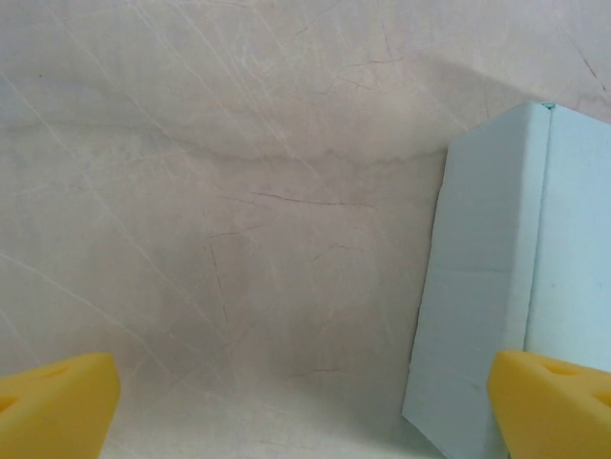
How far does the camera sit from pixel (452, 67) in metres? Number only.
=> 0.149
Tell me how much more distant pixel (24, 73) is than pixel (53, 430). In metres, please. Number only.
=> 0.039
Say the depth of pixel (594, 378). In metres, please. Number only.
=> 0.074
Can you tell if pixel (539, 160) is closer to the camera than pixel (578, 53)?
=> Yes.
What is the distance between the camera and pixel (161, 240) in metres? Number only.
=> 0.115
From pixel (24, 73), how far is pixel (452, 67) in metres? Number only.
=> 0.149
